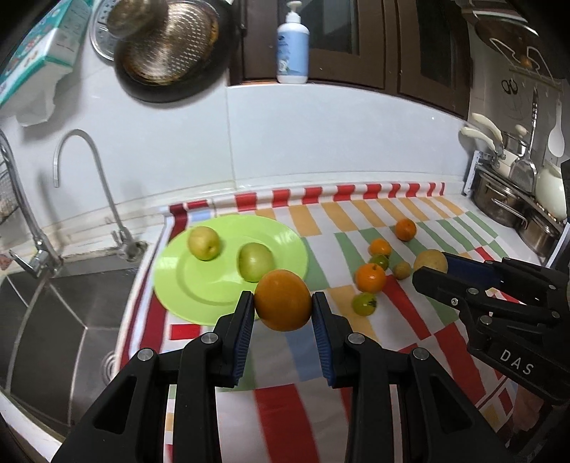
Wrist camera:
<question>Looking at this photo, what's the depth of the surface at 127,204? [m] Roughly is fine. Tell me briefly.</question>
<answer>Depth: 0.38 meters.</answer>
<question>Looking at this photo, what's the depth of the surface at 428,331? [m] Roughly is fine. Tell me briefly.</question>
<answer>Depth: 0.21 meters.</answer>
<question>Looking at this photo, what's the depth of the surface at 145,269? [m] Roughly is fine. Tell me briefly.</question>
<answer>Depth: 0.31 meters.</answer>
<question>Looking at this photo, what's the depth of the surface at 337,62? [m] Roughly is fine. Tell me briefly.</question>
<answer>Depth: 0.35 meters.</answer>
